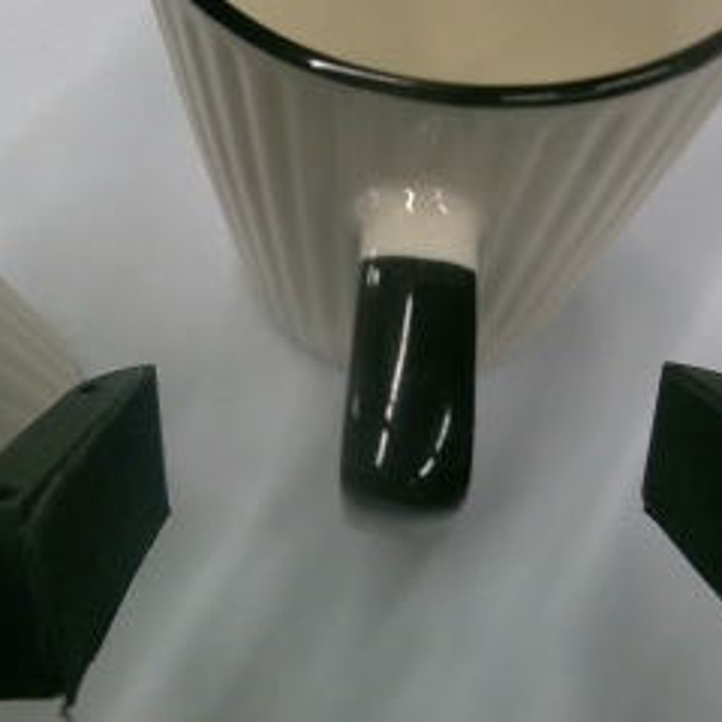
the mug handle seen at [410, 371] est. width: 14mm
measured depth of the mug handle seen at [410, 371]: 72mm
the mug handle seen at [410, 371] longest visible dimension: 38mm
